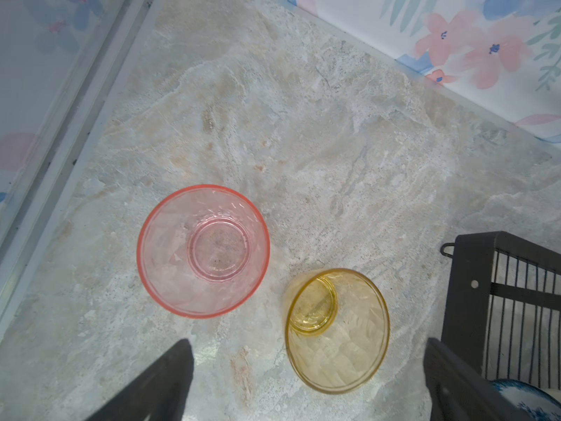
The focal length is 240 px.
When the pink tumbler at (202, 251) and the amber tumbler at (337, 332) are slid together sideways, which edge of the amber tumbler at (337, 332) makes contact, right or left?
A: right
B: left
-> B
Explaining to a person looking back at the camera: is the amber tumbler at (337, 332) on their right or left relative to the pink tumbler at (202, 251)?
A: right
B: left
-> B
